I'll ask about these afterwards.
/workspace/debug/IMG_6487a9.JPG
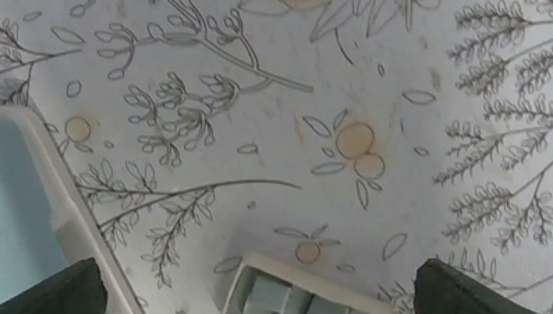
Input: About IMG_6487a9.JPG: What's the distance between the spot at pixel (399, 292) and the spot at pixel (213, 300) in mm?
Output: 67 mm
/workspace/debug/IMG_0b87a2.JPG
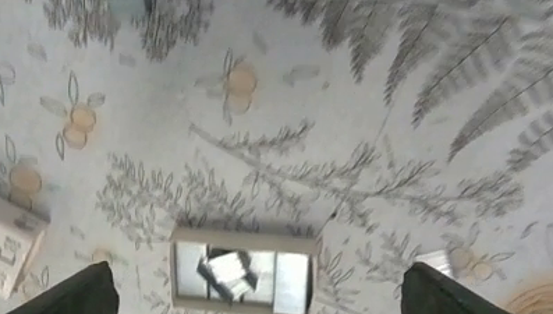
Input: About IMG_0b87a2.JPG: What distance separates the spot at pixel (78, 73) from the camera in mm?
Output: Roughly 216 mm.
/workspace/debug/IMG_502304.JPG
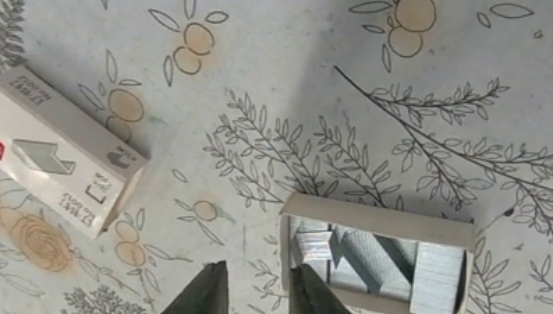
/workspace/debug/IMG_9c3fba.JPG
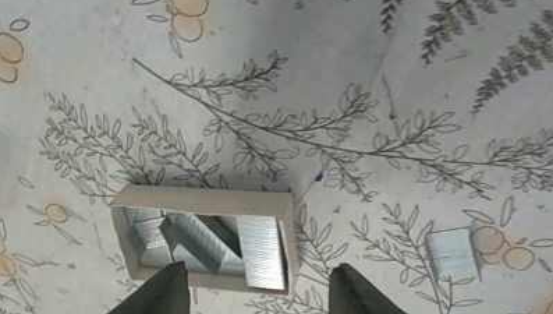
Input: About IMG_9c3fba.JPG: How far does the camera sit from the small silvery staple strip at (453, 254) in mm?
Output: The depth is 176 mm.
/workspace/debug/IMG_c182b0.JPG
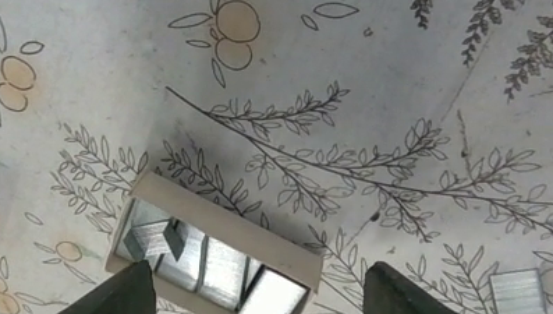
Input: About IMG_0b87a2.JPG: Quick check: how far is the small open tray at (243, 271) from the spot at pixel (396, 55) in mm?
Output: Close to 95 mm.
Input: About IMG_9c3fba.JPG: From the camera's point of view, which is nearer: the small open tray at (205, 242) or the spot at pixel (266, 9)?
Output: The spot at pixel (266, 9) is in front.
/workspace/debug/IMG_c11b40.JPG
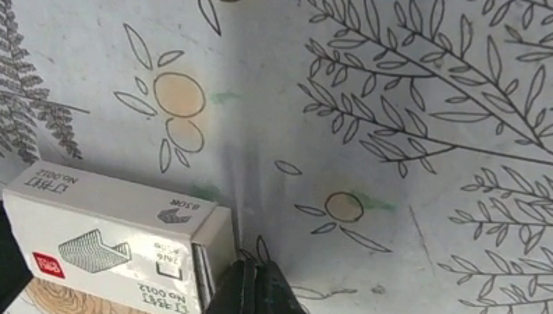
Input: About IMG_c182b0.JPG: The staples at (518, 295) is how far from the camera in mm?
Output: The staples at (518, 295) sits about 162 mm away.
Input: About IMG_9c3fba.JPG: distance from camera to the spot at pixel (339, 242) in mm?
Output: The camera is 184 mm from the spot at pixel (339, 242).
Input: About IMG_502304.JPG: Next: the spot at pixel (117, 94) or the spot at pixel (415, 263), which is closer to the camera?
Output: The spot at pixel (415, 263) is closer.
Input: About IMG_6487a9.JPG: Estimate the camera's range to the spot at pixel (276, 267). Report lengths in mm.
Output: I'd estimate 201 mm.
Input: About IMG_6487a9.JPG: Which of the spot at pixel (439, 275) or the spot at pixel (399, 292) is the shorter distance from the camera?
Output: The spot at pixel (439, 275) is nearer the lens.
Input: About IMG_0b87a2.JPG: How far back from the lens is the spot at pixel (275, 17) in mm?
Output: About 205 mm.
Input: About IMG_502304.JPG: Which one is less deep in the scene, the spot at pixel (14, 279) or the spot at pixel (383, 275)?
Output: The spot at pixel (383, 275) is closer.
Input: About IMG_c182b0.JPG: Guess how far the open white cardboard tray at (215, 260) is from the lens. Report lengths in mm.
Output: 163 mm, roughly.
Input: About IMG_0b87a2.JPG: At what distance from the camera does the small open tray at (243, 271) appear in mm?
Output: 223 mm, roughly.
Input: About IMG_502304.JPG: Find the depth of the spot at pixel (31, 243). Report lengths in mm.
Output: Its depth is about 242 mm.
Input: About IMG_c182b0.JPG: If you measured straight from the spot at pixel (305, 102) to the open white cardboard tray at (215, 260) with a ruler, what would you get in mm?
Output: About 51 mm apart.
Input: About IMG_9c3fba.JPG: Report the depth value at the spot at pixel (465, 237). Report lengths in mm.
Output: Roughly 172 mm.
